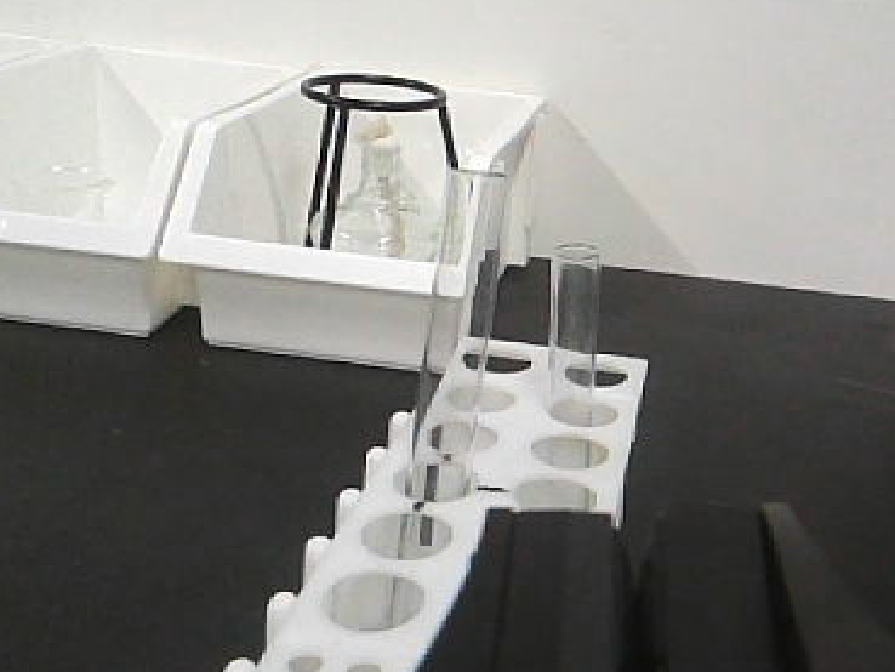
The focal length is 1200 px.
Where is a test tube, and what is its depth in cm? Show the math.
Position in the image: (449, 396)
Edge pixels: (435, 500), (479, 171)
Apparent size = sqrt((479 - 435)^2 + (500 - 171)^2) = 332 px
Actual size ≈ 9.1 cm
Depth = focal length * actual size / apparent size = 1200 * 9.1 / 332 = 32.9 cm
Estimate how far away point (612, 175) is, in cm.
80.9
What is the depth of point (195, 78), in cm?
80.0
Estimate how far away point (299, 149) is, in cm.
74.9
